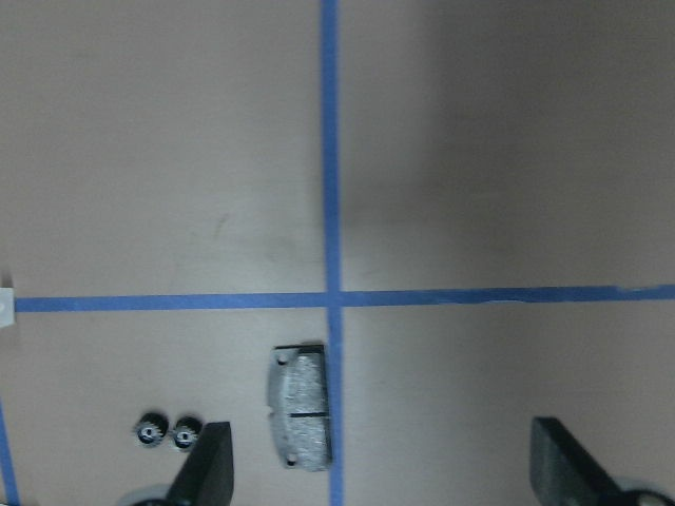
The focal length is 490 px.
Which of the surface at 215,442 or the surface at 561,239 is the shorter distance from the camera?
the surface at 215,442
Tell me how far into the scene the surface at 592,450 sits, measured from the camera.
about 32.8 cm
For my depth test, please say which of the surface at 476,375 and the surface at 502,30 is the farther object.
the surface at 476,375
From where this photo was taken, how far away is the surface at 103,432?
about 34.6 cm
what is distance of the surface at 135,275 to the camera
about 31.9 cm
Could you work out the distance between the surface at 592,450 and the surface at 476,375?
about 9.6 cm
